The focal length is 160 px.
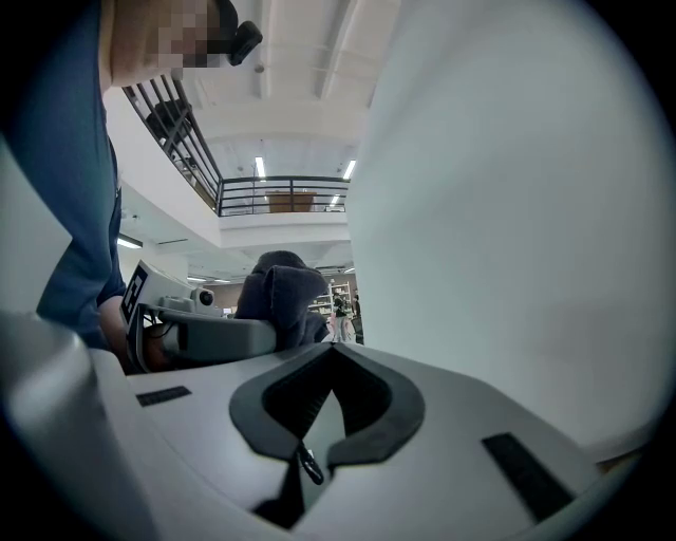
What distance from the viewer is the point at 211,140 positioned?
2.40 m

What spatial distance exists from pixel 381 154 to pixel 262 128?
3850 millimetres

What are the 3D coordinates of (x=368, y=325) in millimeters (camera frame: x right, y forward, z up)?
(133, 687, -260)

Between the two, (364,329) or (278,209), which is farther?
(278,209)

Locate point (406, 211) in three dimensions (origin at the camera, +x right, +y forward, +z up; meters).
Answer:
(0.185, 0.405, 0.154)

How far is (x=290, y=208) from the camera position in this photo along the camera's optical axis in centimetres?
269.5

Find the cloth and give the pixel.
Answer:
(280, 291)

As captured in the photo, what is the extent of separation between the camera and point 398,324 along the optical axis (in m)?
0.49

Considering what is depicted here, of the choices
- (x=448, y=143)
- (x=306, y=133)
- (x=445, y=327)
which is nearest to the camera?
(x=448, y=143)

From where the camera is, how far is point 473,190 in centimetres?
22.2

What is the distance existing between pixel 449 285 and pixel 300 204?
287.6 centimetres

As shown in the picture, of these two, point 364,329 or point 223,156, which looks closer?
point 364,329

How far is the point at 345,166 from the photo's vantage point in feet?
16.44

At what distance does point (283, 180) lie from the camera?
2.70 meters

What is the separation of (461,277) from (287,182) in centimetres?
336.3

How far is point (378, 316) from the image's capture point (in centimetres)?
60.0

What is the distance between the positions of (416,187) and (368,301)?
0.48 m

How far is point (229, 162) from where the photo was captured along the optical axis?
3.77m
